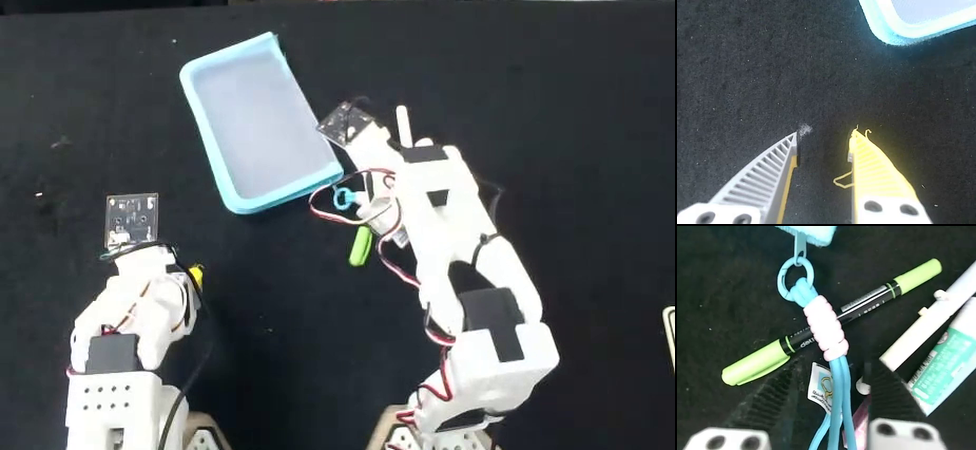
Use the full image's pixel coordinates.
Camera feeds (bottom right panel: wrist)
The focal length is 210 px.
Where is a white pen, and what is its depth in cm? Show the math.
Position in the image: (920, 331)
Endpoints: (926, 308), (942, 324)
Apparent size = sqrt((942 - 926)**2 + (324 - 308)**2) = 23 px
True size ~ 1.3 cm
Distance from the camera = focal length * true size / apparent size = 210 * 1.3 / 23 = 11.9 cm
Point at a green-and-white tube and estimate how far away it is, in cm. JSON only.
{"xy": [947, 366], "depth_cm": 13.0}
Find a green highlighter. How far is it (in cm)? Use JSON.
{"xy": [756, 363], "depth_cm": 12.4}
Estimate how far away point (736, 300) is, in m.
0.122
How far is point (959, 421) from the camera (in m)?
0.162
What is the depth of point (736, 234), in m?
0.111
